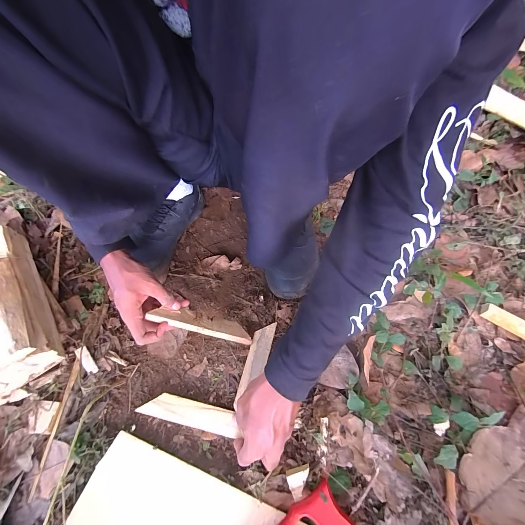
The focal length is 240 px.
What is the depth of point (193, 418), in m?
0.353
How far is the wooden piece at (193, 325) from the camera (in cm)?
38.8
